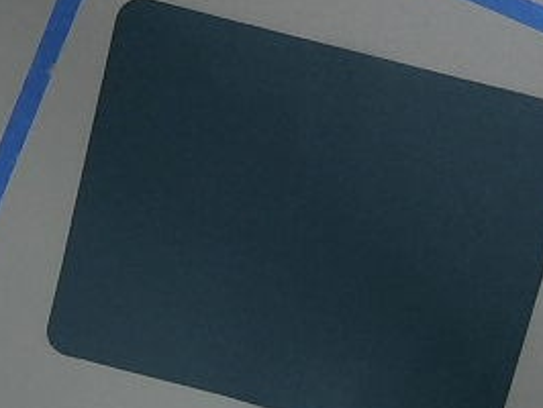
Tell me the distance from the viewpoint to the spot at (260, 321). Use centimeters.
42.7cm
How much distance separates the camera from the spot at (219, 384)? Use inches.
17.0in
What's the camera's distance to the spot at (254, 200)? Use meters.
0.420m
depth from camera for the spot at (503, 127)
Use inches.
16.2in
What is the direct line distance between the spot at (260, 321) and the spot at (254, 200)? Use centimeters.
5.5cm
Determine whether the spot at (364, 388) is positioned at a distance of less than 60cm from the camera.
yes
